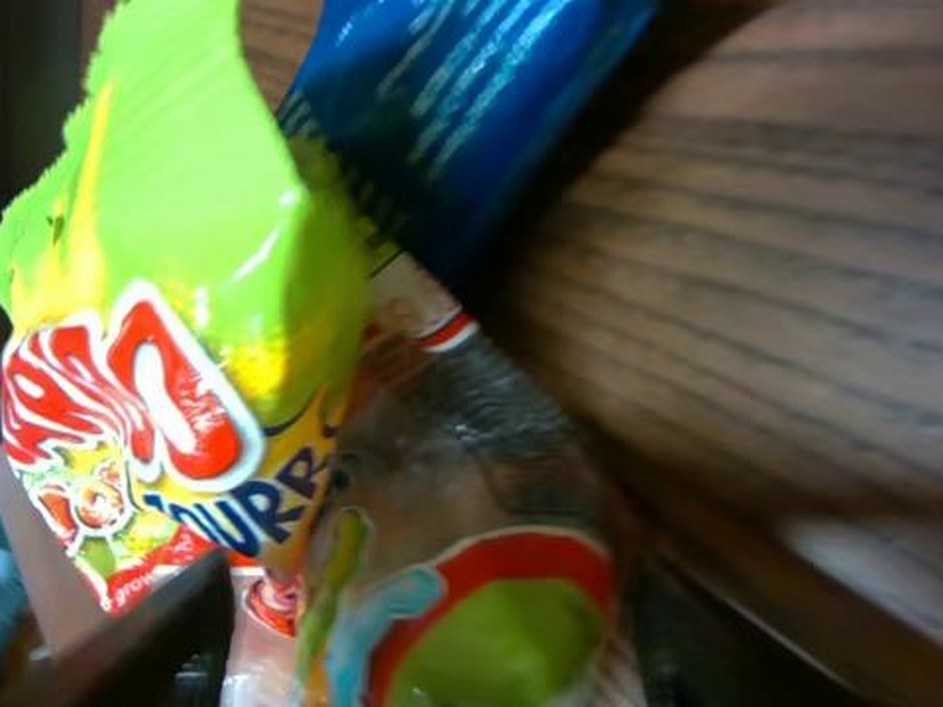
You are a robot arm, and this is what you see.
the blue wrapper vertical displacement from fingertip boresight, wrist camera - up by 0.068 m
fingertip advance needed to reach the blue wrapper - 0.018 m
